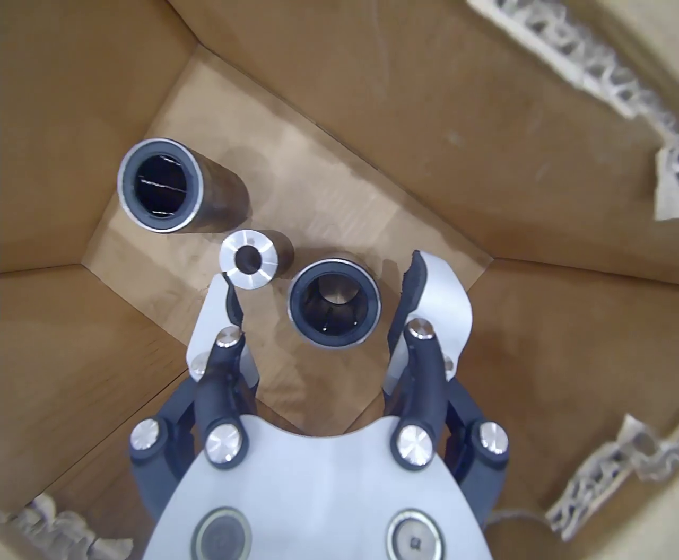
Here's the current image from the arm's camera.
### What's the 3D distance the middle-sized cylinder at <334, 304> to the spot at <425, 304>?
It's about 115 millimetres.

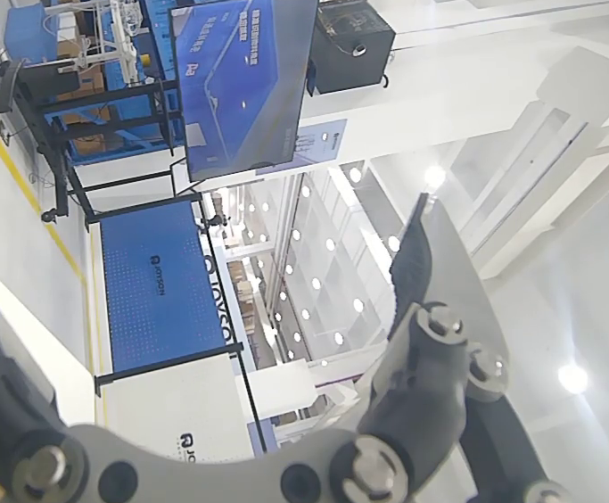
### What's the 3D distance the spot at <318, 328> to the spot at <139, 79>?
It's about 5303 millimetres.

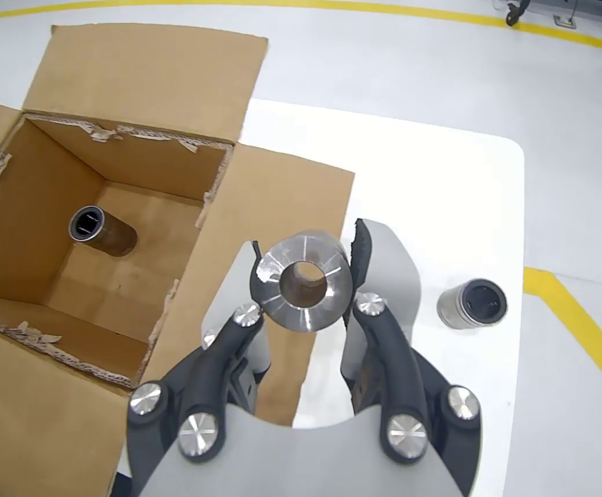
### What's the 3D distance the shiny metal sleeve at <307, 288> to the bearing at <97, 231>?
It's about 361 millimetres.

